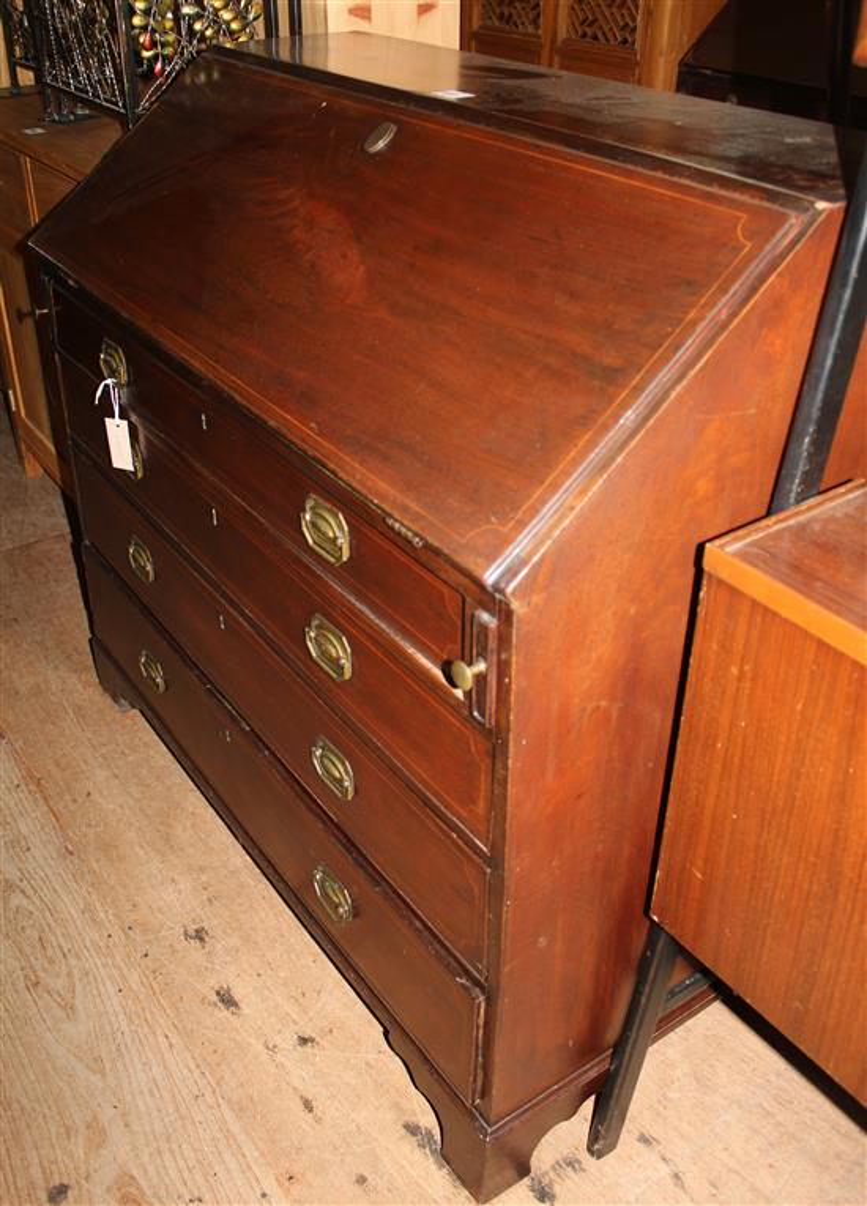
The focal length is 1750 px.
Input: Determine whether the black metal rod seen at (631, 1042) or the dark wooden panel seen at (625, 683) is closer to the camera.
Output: the dark wooden panel
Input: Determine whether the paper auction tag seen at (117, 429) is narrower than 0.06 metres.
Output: yep
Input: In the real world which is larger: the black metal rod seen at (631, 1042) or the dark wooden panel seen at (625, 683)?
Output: the dark wooden panel
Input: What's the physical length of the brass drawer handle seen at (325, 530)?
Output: 0.08 metres
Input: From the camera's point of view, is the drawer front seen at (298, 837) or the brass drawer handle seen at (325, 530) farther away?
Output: the drawer front
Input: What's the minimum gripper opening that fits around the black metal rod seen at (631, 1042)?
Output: 0.04 metres
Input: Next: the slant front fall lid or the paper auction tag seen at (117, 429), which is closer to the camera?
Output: the slant front fall lid
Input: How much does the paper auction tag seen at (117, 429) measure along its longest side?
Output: 0.13 metres
